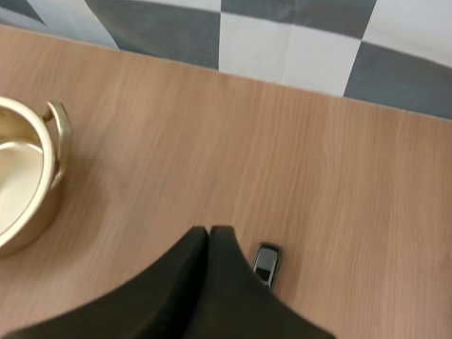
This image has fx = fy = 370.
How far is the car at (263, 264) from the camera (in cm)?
34.0
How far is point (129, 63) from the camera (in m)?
0.464
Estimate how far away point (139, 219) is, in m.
0.383
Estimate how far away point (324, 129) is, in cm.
43.1
